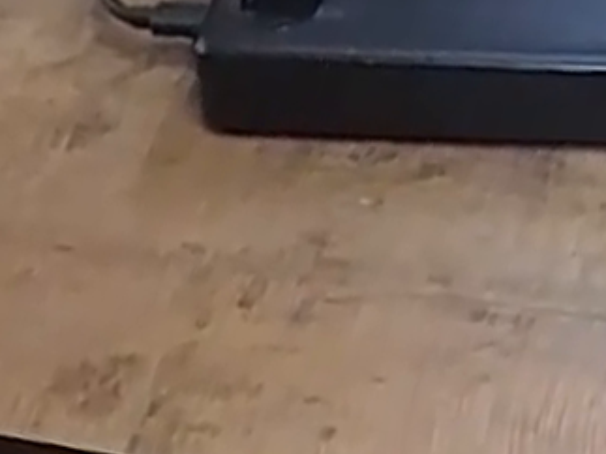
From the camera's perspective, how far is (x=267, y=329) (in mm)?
261

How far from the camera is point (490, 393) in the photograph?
244 mm

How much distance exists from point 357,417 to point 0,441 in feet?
0.21

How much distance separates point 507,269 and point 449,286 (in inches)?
0.50

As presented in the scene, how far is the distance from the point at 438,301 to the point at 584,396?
37 millimetres

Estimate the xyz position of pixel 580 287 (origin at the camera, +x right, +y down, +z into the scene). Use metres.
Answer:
(0.055, 0.012, 0.263)

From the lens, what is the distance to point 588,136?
30.1 cm

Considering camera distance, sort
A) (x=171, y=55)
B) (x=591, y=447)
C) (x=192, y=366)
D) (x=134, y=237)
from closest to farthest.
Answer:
(x=591, y=447)
(x=192, y=366)
(x=134, y=237)
(x=171, y=55)

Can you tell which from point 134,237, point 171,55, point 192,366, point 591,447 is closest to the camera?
point 591,447

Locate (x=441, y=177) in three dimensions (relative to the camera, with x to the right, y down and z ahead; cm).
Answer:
(3.1, -1.1, 29.7)

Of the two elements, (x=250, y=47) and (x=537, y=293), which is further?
(x=250, y=47)

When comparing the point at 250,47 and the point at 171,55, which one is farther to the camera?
the point at 171,55

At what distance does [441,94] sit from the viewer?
0.980 feet

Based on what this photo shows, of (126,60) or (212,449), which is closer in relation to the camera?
(212,449)

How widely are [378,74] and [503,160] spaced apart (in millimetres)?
34

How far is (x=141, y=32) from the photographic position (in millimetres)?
344

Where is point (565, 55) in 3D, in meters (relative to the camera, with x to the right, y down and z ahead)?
(0.057, -0.037, 0.290)

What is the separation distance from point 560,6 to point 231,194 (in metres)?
0.08

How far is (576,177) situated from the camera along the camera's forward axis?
29.5 cm

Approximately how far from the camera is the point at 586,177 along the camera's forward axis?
0.29 metres

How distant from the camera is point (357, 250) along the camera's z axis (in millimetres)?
277

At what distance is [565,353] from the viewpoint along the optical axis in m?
0.25

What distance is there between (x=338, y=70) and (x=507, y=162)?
0.141 feet
